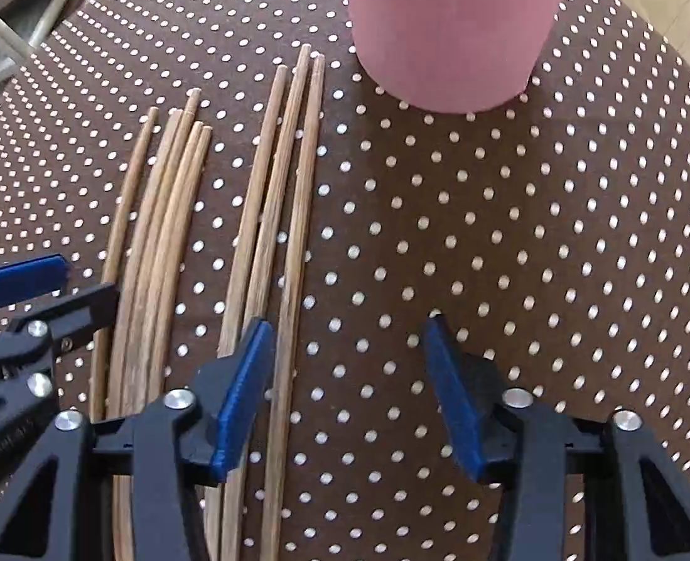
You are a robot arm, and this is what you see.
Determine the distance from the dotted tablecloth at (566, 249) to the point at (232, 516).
0.154 metres
